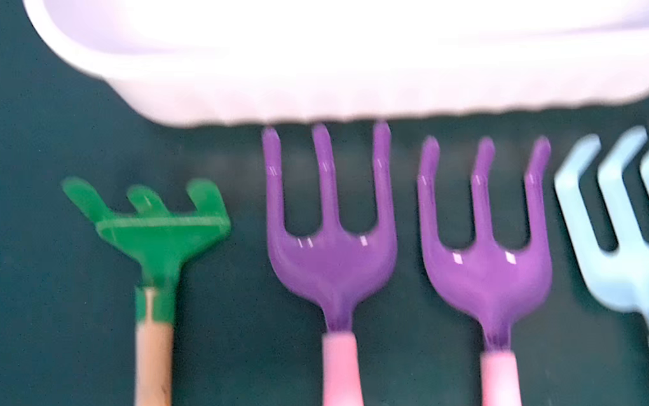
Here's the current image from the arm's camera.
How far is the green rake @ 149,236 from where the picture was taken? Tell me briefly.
9.2 inches, roughly.

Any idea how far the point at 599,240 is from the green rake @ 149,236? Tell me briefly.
~9.7 inches

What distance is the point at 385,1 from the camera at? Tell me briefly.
It's roughly 10.9 inches from the lens.

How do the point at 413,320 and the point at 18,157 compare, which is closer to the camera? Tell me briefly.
It's the point at 413,320.

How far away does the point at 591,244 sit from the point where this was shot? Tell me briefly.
I'd estimate 8.8 inches.

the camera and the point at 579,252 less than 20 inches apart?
yes

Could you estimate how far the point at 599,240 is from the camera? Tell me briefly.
Depth: 8.9 inches.

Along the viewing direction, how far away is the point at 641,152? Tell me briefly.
Looks like 9.5 inches.

